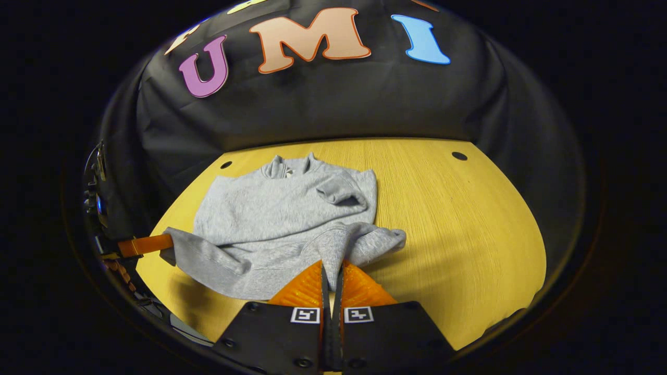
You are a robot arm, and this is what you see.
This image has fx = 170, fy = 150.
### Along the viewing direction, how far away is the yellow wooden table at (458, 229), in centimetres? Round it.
Looks like 24 centimetres.

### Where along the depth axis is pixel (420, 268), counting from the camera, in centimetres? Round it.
The depth is 20 centimetres.

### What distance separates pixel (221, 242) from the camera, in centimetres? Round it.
Roughly 24 centimetres.

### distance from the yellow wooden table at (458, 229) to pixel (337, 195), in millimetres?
Estimated: 236 millimetres.

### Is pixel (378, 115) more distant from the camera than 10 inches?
Yes

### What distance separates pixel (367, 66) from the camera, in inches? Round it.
The depth is 15 inches.

